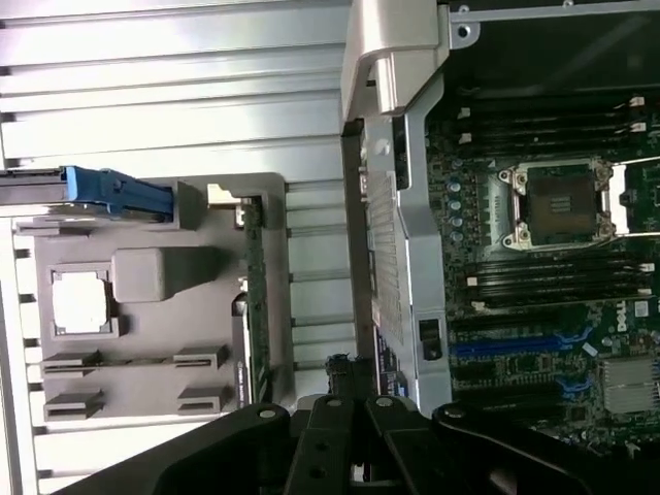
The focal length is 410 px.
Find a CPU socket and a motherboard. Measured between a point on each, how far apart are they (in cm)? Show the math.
CPU socket: pixel (560, 210), depth ≈ 34.2 cm
Motherboard: pixel (543, 185), depth ≈ 34.1 cm
Gap in the image plane ≈ 2.6 cm
Depth gap = 34.2 - 34.1 = 0.1 cm
Straight-line distance = sqrt(gap in the image plane^2 + depth gap^2) = sqrt(2.6^2 + 0.1^2) = 2.6 cm
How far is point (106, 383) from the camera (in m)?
0.354
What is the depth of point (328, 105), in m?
0.353
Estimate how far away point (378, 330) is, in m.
0.345
